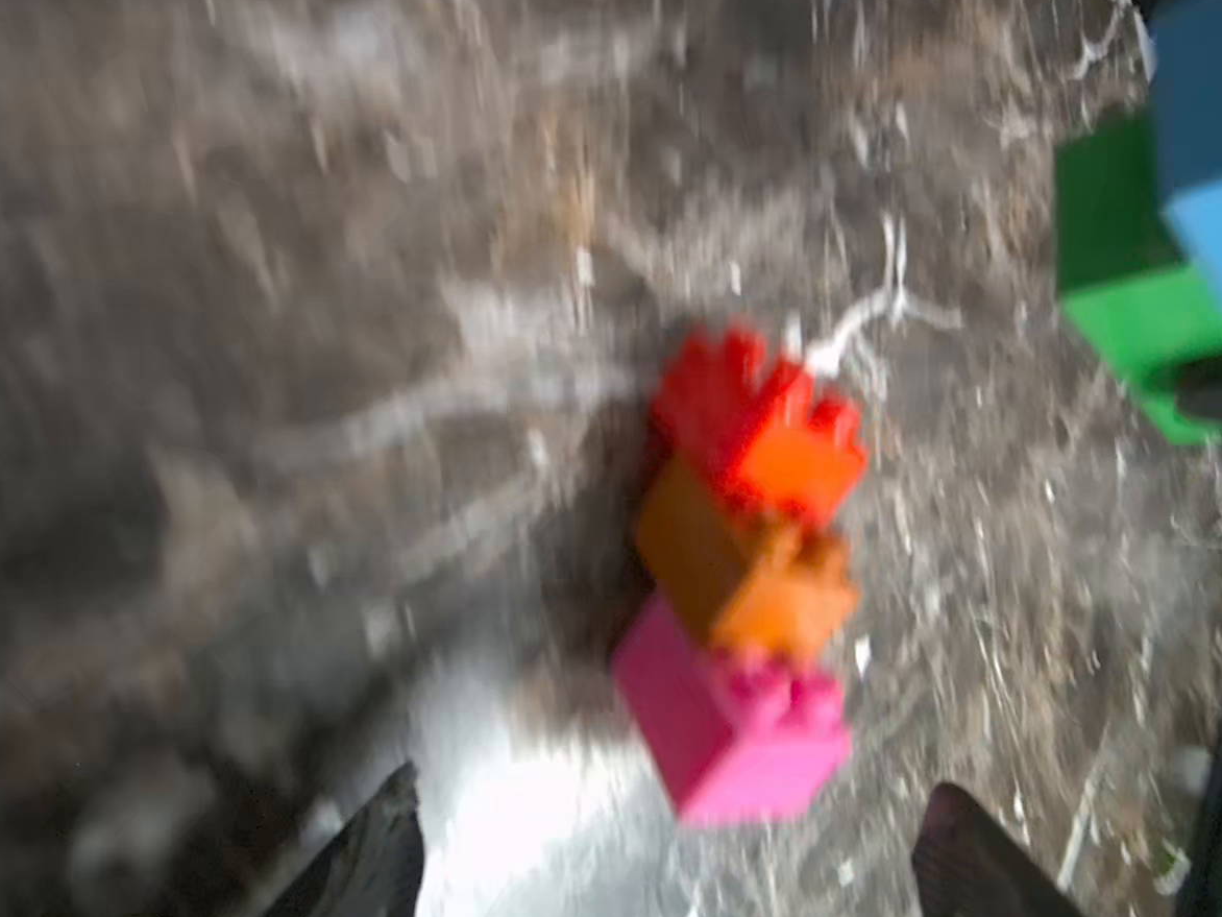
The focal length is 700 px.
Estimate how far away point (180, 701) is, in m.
0.093
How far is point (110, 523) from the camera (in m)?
0.090
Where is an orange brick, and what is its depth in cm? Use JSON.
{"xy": [760, 590], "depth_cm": 12.1}
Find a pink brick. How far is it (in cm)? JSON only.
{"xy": [747, 730], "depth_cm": 11.3}
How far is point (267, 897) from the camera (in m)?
0.097
